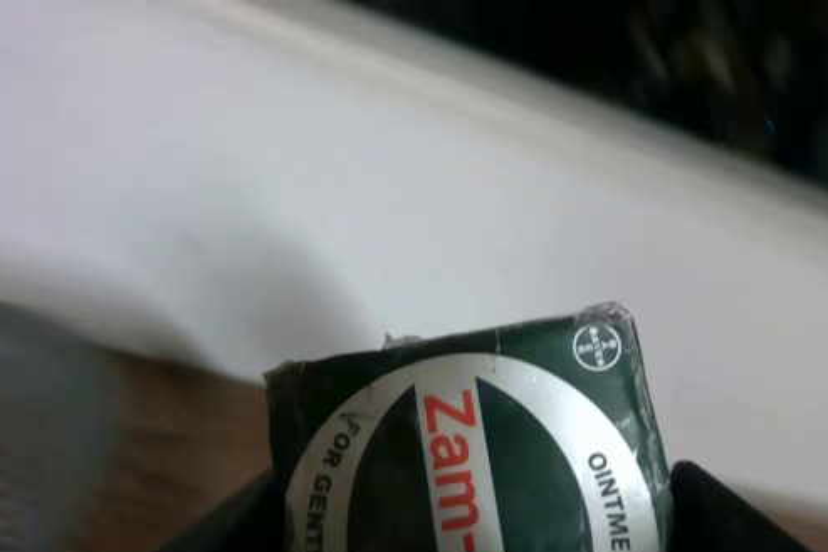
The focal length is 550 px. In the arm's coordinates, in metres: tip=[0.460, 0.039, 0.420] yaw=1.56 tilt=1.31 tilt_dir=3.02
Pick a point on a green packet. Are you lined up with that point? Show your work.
Green packet: pixel (466, 445)
Going straight down, the gripper lands at: (467, 495)
Error right in the picture: about -0.008 m
Error up in the picture: about -0.003 m
Picture right, in the arm's axes = (cos(yaw), sin(yaw)) = (cos(1.56), sin(1.56)) = (0.011, 1.000)
Picture up, in the arm's axes = (-sin(yaw), cos(yaw)) = (-1.000, 0.011)
Move = error right * picture right + error up * picture up = -0.008 * (0.011, 1.000) + (-0.003) * (-1.000, 0.011) = (0.003, -0.008) m
Target = tip + move = (0.460, 0.039) + (0.003, -0.008) = (0.463, 0.031) m
Distance to move = sqrt(0.003^2 + (-0.008)^2) = 0.009 m
Lined up (within 0.02 m)? 0.009 < 0.02, so yes
